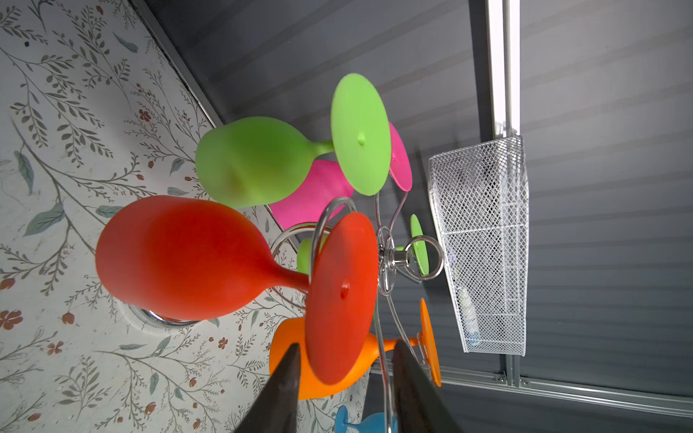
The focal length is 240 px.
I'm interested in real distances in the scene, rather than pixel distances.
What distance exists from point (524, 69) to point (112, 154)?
1.764 feet

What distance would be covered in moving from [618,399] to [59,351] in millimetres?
1126

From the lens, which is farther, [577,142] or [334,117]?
[577,142]

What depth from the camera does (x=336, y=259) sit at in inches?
4.40

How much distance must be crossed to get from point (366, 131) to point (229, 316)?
396 millimetres

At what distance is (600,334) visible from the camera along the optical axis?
0.543 metres

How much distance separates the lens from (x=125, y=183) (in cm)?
31.8

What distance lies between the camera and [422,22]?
311 millimetres

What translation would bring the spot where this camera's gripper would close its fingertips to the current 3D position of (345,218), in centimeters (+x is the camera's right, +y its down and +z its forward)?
(0.0, -5.0, 2.1)

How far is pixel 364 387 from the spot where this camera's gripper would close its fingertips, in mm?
884

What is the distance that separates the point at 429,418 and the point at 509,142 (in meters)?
0.357

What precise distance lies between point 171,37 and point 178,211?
0.436m

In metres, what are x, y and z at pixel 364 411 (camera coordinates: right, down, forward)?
(0.063, 0.653, 0.874)

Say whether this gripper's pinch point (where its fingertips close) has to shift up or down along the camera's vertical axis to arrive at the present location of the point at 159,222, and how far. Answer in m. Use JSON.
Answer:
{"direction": "up", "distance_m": 0.048}

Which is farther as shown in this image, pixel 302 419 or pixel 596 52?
pixel 302 419

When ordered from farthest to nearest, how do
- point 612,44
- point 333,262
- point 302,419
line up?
point 302,419, point 612,44, point 333,262

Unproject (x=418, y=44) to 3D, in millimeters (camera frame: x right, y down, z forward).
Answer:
(97, -216, 326)

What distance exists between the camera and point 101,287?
28.4 centimetres

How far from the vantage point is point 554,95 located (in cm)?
31.8

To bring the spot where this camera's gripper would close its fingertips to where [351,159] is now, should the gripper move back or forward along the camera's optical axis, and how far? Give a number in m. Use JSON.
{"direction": "forward", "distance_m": 0.066}

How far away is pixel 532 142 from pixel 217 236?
0.425m

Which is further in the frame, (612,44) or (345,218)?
(612,44)

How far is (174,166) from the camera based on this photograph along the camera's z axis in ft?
1.230

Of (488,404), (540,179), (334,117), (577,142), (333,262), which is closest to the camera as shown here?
(333,262)

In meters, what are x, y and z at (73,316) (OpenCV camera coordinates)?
(-0.295, 0.101, 0.262)

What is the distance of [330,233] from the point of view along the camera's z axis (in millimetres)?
104

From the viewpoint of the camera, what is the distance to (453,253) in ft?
1.170
